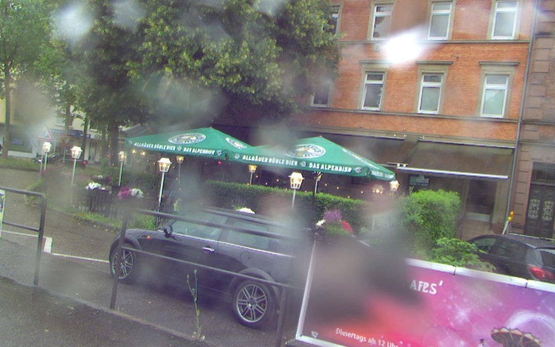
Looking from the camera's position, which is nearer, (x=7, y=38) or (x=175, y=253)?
(x=175, y=253)

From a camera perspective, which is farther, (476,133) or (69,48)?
(476,133)

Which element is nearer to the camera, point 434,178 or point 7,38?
point 434,178

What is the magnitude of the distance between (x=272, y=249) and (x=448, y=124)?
1969 centimetres

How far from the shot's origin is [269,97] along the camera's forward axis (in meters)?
19.9

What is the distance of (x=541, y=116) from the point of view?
22566 mm

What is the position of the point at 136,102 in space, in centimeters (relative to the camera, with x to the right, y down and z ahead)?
(-591, -287, 2073)

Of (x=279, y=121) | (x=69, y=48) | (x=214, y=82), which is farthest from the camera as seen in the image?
(x=279, y=121)

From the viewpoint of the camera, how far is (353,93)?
2631 centimetres

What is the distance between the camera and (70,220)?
15.6 meters

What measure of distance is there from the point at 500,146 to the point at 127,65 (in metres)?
16.6

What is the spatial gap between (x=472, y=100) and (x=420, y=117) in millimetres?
2383

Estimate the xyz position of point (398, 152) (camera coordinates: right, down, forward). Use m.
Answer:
(5.50, -0.93, 23.42)

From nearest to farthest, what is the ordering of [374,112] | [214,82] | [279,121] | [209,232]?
[209,232]
[214,82]
[279,121]
[374,112]

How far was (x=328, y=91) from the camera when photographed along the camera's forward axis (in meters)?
27.6

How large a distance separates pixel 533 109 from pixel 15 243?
21265 mm

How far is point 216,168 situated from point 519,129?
15.8m

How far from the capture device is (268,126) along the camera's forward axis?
93.0ft

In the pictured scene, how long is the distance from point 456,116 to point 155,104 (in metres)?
14.0

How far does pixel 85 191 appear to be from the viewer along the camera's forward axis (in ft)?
59.8

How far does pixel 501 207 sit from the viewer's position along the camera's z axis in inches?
912

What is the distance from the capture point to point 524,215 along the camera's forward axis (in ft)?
74.4

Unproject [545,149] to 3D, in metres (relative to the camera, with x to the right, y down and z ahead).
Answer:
(11.46, -1.00, 22.45)
